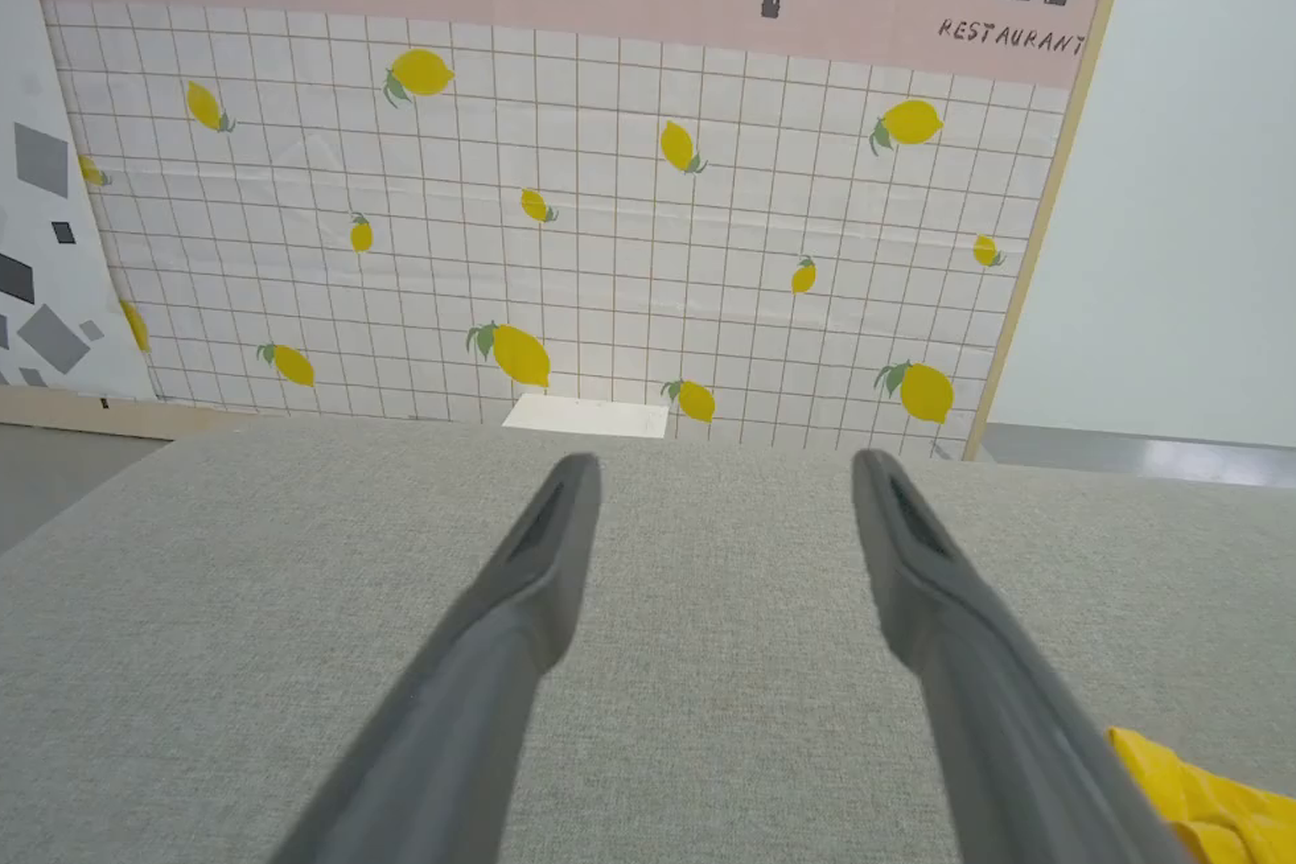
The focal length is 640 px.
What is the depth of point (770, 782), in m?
0.213
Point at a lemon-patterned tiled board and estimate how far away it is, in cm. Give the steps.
Position in the image: (445, 217)
Edges: (94, 199), (1021, 262)
Span in pixels = sqrt((1021 - 94)^2 + (262 - 199)^2) = 929 px
Real span: about 125.1 cm
Distance from the camera = focal length * real span / span in pixels = 640 * 125.1 / 929 = 86.2 cm
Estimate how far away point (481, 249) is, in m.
0.859
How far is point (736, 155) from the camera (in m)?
0.799
